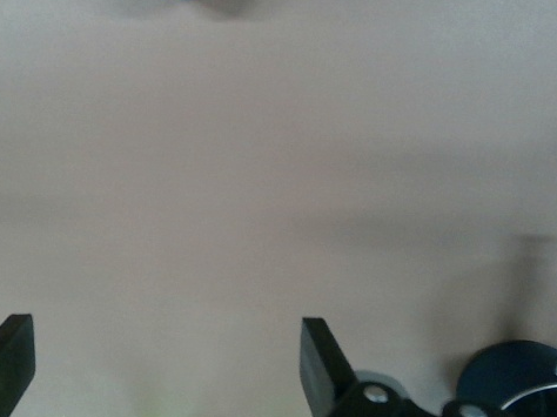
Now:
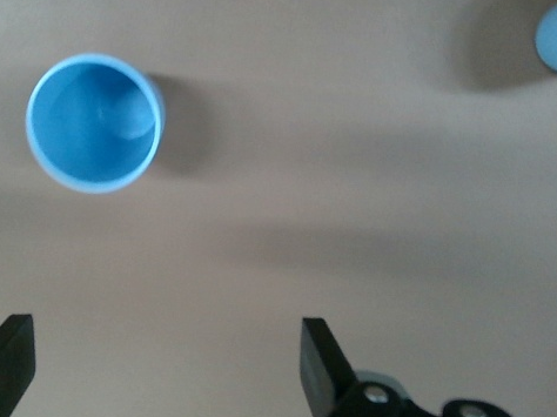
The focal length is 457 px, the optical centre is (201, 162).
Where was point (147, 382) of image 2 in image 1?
[212, 184]
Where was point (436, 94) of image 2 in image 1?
out of view
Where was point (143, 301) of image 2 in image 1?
[208, 118]
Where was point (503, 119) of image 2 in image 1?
out of view
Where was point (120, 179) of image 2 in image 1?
out of view
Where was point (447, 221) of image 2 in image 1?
[431, 39]
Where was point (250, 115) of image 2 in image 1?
out of view
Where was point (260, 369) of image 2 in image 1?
[296, 168]
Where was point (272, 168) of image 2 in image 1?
[298, 6]
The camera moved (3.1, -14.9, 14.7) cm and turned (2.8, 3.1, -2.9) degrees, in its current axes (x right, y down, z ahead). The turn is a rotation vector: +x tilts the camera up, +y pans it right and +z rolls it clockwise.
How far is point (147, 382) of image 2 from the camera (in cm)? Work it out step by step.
Match in image 1: (212, 184)
Lens distortion: small
Without the rotation = (212, 184) rotated by (-2.8, -3.1, 2.9) degrees = (186, 206)
Parallax in y = 206 - 382 = -176 px
Pixels from centre = 206 - 162 = 44 px
Depth = (focal length × move down - pixels from centre × move ahead) / parallax = (457 × (-14.9) - 44 × 14.7) / (-176) = (-6809.3 - 646.8) / (-176) = -7456.1 / (-176) = 42.4 cm
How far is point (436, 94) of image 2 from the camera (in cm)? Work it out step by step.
Match in image 1: out of view, so can't triangulate
Depth ≈ 35.2 cm
